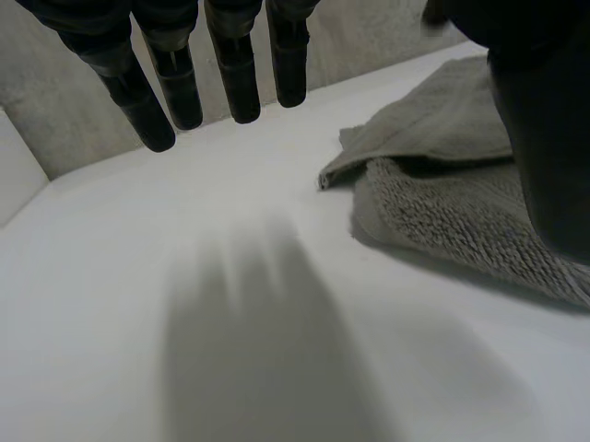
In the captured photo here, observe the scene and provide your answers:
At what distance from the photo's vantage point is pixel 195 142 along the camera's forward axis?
0.601 metres

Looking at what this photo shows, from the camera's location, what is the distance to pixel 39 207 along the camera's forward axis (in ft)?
1.701

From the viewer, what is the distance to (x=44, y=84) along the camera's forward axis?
611 mm

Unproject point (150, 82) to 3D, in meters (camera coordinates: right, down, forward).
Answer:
(-0.262, -0.256, 0.648)

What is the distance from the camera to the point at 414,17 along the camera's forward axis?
0.719m

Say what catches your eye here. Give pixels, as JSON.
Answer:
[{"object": "towel", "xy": [442, 183]}]

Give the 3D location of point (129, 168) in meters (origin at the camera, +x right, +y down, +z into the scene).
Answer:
(-0.265, -0.088, 0.573)

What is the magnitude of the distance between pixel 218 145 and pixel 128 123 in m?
0.242

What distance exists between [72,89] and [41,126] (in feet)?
0.288

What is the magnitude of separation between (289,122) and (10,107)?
0.482 meters

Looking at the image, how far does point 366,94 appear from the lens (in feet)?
1.964

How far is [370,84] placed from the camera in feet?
2.161

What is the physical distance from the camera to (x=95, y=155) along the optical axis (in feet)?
2.229

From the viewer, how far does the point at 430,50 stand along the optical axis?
75.3 cm

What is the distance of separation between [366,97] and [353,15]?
223mm
